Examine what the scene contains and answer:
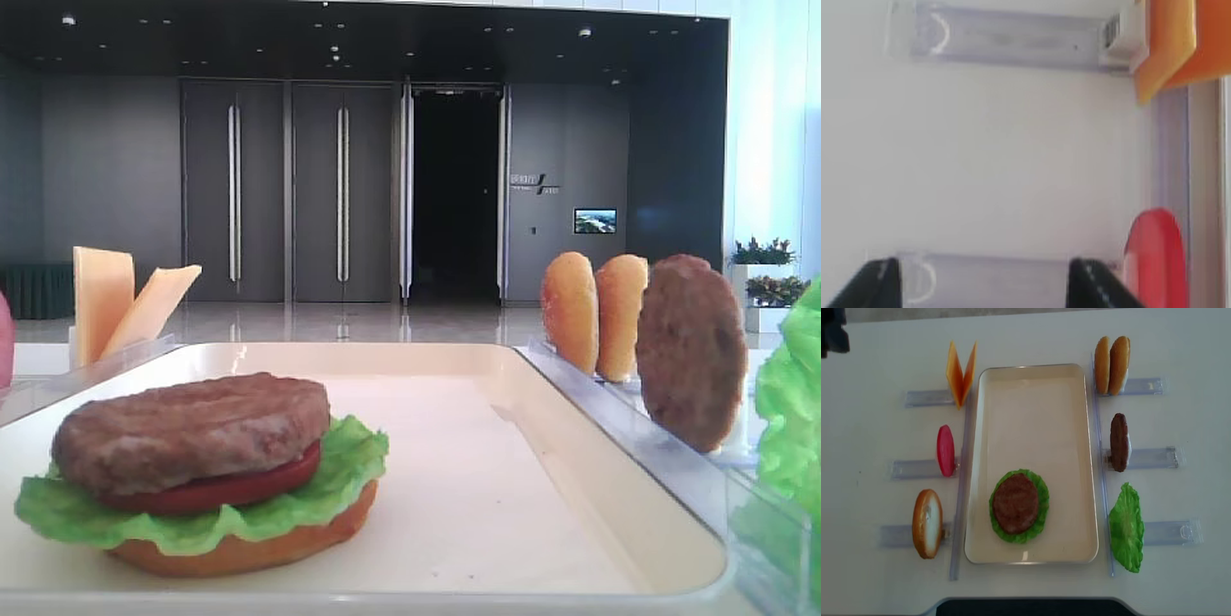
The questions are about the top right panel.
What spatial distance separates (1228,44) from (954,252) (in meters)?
0.190

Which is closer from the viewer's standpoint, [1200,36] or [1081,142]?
[1200,36]

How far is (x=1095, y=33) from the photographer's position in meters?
0.419

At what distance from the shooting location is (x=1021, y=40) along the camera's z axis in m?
0.413

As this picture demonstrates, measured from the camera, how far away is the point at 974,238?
0.384 m

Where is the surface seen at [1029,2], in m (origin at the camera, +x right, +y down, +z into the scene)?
(0.002, -0.097, 0.419)

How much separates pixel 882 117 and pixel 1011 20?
4.04 inches

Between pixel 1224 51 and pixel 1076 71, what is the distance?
0.092 meters

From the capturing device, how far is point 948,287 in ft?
1.238

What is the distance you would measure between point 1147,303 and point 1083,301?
0.239 meters

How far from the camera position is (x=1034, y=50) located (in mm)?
413

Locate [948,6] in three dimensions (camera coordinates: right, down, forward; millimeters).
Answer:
(-49, -94, 412)

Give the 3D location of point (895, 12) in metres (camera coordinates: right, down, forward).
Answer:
(-0.082, -0.089, 0.407)

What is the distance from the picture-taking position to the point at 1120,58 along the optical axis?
0.411m

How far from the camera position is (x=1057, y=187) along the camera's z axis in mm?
398

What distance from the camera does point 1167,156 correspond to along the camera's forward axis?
16.11 inches

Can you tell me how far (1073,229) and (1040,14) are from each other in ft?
0.450

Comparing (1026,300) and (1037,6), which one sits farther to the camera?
(1037,6)

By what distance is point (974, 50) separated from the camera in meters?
0.409

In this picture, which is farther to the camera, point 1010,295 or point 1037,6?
point 1037,6

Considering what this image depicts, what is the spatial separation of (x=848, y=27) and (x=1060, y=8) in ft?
0.441
